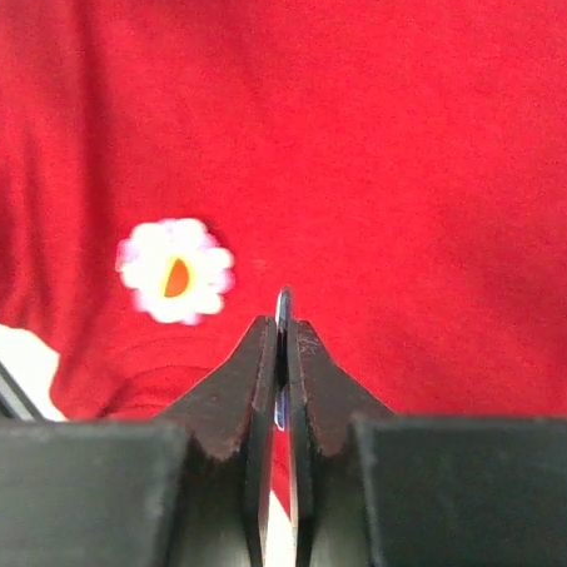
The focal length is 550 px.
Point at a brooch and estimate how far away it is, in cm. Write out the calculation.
Location: (175, 265)
Opposite edges: (121, 275), (231, 269)
Span in pixels = √((231 − 121)² + (275 − 269)²) = 110 px
True span ≈ 7.1 cm
Distance = focal length × true span / span in pixels = 550 × 7.1 / 110 = 35.5 cm
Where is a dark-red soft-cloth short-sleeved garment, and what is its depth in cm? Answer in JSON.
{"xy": [452, 147], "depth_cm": 29.6}
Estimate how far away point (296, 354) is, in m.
0.11
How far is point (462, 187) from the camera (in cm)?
29.7
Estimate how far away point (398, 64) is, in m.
0.30
